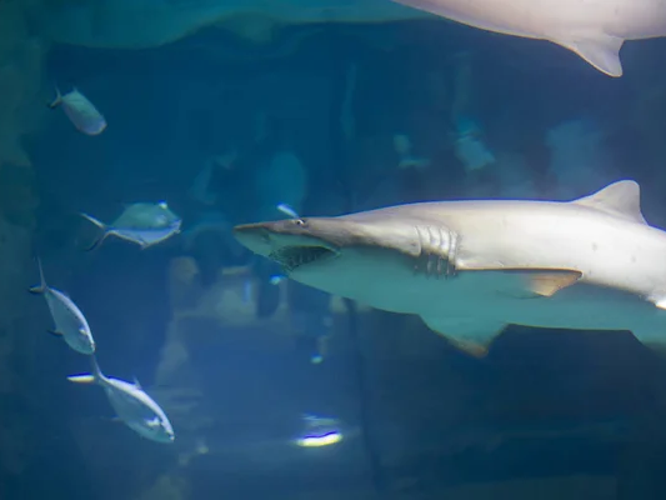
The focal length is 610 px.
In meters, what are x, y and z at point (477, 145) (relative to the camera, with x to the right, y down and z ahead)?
(1.60, -1.15, 6.65)

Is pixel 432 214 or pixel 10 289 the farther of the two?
pixel 10 289

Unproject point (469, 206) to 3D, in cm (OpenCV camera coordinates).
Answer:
(69, -22, 305)

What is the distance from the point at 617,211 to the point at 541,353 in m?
4.54

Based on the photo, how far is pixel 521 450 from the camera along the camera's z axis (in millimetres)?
8641

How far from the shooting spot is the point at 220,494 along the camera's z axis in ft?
34.6

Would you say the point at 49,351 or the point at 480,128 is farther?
the point at 49,351

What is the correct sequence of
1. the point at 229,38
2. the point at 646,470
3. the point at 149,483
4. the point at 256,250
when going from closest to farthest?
the point at 256,250 → the point at 229,38 → the point at 646,470 → the point at 149,483

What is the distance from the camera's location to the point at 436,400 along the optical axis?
327 inches

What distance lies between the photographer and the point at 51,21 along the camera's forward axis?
640cm

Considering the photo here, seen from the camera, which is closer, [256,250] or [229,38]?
[256,250]

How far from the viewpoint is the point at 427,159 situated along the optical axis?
22.0 ft

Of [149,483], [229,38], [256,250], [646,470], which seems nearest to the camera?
[256,250]

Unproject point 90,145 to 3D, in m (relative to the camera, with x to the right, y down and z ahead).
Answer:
(-2.90, -1.25, 7.29)

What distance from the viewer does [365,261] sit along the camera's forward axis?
2.68 metres

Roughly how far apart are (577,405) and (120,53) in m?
7.29

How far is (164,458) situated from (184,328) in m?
3.03

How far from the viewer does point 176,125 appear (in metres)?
7.10

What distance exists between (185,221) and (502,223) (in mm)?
5376

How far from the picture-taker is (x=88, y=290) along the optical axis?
8294 millimetres

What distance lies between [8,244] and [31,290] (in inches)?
143

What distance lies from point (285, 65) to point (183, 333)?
4.19 metres

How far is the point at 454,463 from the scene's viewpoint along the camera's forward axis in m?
8.63
